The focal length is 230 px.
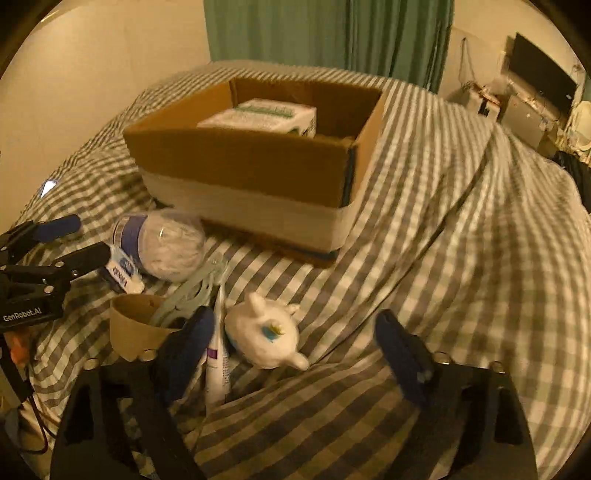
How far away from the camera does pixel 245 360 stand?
0.513 ft

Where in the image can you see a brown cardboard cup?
[133,325]

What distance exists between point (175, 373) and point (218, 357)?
0.261 ft

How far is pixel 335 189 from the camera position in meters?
0.121

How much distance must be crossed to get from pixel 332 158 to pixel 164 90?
0.627m

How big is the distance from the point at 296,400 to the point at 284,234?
114 mm

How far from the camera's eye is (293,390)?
0.116m

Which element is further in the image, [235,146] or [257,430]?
[235,146]

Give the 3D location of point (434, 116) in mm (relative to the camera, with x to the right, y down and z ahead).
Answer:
(289, -274, 351)

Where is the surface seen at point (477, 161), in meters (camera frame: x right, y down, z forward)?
(0.287, -0.138, 0.256)

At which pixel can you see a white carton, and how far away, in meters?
(266, 115), 0.166 meters

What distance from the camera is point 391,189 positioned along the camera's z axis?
246 mm

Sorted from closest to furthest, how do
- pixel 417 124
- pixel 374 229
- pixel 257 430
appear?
pixel 257 430 < pixel 374 229 < pixel 417 124

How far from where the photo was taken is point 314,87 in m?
0.230

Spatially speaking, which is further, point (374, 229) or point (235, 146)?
point (374, 229)

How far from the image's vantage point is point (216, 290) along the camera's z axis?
169 mm

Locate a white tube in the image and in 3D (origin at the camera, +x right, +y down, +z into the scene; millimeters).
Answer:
(218, 362), at (-53, 79, 137)

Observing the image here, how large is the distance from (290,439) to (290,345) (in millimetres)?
59

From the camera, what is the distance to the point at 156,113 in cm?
18.0

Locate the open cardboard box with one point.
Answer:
(259, 174)

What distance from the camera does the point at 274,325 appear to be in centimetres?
12.7
